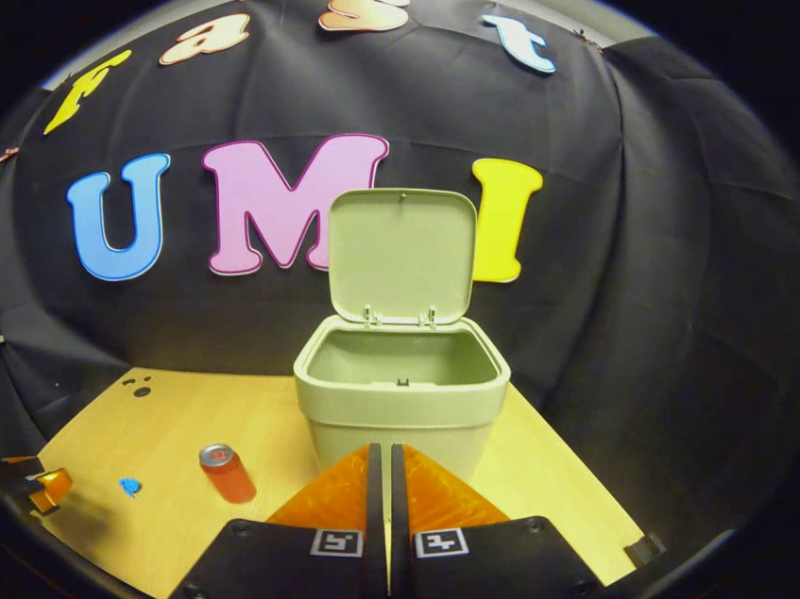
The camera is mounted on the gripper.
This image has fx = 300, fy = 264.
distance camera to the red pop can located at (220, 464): 31.6 cm
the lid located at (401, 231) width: 18.7 cm
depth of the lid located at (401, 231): 36.5 cm
